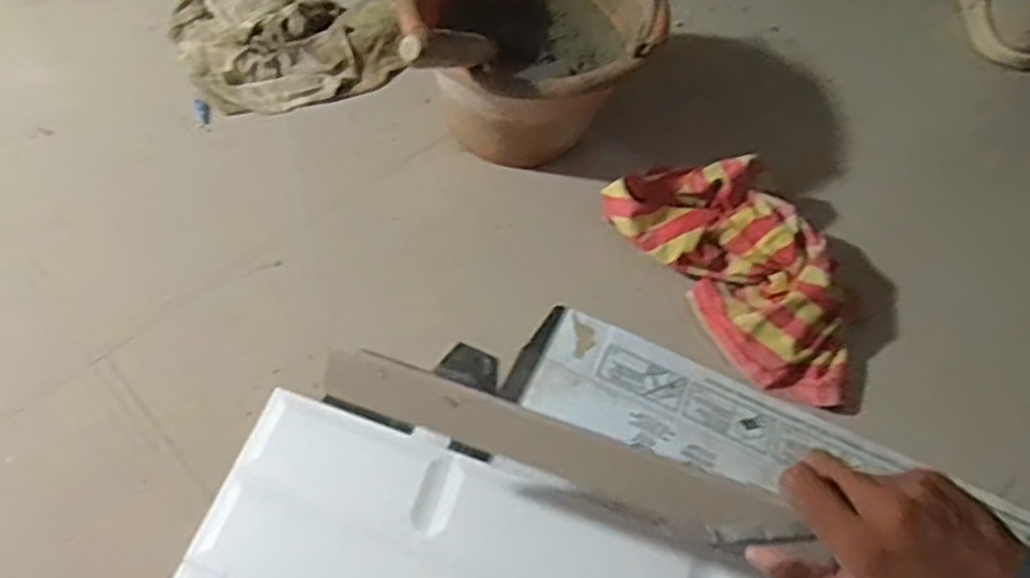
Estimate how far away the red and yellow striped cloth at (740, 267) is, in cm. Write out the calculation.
Endpoints: (643, 173), (844, 405)
Real size ≈ 29.0 cm
Size in pixels = √((844 - 643)² + (405 - 173)²) = 307 px
Focal length ≈ 760 px
Depth = focal length · real size / size in pixels = 760 · 29.0 / 307 = 71.8 cm
